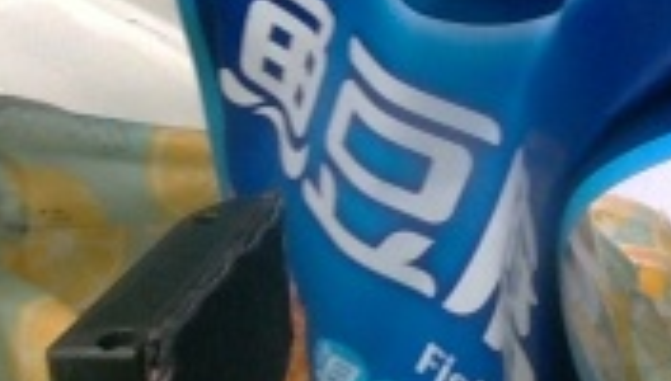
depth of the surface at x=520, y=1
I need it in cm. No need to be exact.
Close to 12 centimetres.
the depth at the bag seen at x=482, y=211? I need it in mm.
The camera is 136 millimetres from the bag seen at x=482, y=211.
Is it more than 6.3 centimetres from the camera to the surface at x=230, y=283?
yes
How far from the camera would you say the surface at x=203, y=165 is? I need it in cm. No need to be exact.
It's about 26 centimetres away.
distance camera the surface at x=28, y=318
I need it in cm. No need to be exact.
22 centimetres from the camera.
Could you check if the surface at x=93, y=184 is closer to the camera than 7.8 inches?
no
